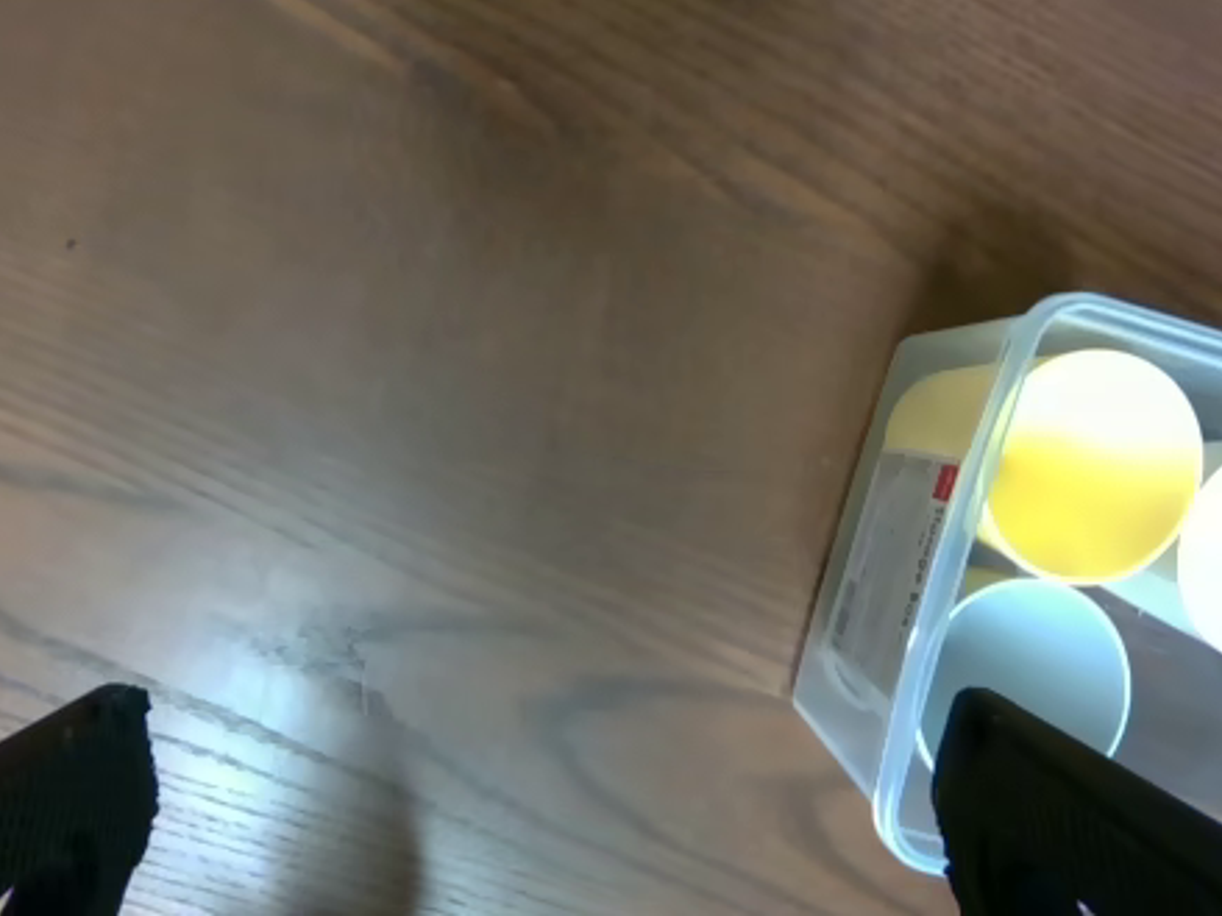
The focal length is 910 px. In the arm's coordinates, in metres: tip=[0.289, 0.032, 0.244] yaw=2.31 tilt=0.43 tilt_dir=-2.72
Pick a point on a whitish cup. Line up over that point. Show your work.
Whitish cup: pixel (1031, 647)
Going straight down, the gripper lands at: (436, 472)
Gap right in the picture ~ 0.197 m
Gap up in the picture ~ -0.051 m
Picture right, in the arm's axes = (cos(yaw), sin(yaw)) = (cos(2.31), sin(2.31)) = (-0.674, 0.739)
Picture up, in the arm's axes = (-sin(yaw), cos(yaw)) = (-0.739, -0.674)
Move = gap right * picture right + gap up * picture up = 0.197 * (-0.674, 0.739) + (-0.051) * (-0.739, -0.674) = (-0.095, 0.180) m
Target = tip + move = (0.289, 0.032) + (-0.095, 0.180) = (0.194, 0.212) m
Length of the move = sqrt((-0.095)**2 + 0.180**2) = 0.204 m
Lined up to begin with (within 0.02 m)? 0.204 >= 0.02, so no
